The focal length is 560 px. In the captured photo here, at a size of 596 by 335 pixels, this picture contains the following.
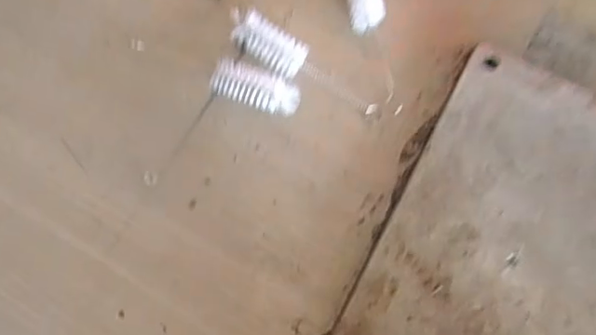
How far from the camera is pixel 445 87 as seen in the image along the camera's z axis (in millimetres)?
348

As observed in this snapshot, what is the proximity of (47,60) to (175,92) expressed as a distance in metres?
0.082

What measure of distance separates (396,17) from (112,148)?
0.194 m

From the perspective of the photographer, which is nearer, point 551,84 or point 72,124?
point 72,124

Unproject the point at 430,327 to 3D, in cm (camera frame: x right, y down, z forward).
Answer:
(6.6, 8.0, 29.6)

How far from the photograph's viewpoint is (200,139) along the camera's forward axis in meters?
0.322

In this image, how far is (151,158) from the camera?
0.313 meters

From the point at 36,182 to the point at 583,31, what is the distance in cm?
34.8

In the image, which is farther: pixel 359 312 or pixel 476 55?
pixel 476 55

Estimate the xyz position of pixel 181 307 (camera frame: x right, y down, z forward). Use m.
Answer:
(-0.062, 0.073, 0.294)

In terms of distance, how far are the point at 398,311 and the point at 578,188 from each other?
0.123 metres

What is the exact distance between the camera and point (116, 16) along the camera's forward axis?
0.339m

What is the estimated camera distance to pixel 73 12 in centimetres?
33.8

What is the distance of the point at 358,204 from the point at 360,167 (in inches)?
0.85

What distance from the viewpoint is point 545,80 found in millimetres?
346

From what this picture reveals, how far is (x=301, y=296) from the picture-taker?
0.304 meters

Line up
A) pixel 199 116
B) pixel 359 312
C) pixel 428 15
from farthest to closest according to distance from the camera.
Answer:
pixel 428 15 → pixel 199 116 → pixel 359 312

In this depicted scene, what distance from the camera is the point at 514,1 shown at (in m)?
0.371

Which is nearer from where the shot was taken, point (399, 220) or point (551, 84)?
point (399, 220)

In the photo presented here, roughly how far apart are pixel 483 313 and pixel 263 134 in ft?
0.493

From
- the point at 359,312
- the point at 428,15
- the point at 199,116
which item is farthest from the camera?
the point at 428,15

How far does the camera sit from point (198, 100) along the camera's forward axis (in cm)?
32.8

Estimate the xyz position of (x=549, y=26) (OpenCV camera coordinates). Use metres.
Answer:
(0.160, -0.091, 0.369)
